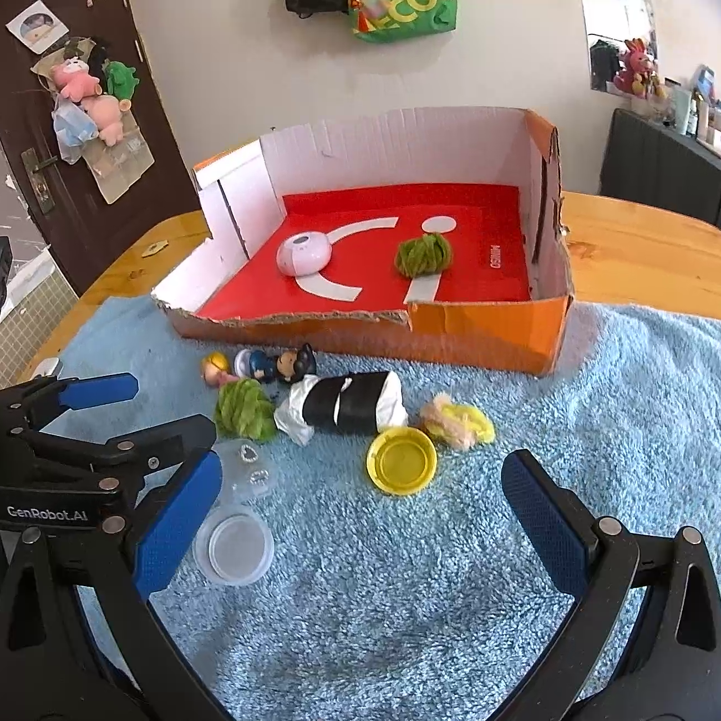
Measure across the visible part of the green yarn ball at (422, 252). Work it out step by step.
True span ~ 2.9 cm
Endpoints: (419, 236), (427, 276)
Span in pixels = sqrt((427 - 419)**2 + (276 - 236)**2) = 41 px
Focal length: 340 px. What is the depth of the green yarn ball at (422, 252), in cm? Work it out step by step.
Depth = focal length * true span / span in pixels = 340 * 2.9 / 41 = 24.0 cm
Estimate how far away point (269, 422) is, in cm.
17.4
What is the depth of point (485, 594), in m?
0.105
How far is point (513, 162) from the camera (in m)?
0.253
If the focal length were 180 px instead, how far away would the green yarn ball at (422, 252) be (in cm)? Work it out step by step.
Depth = focal length * true span / span in pixels = 180 * 2.9 / 41 = 12.7 cm
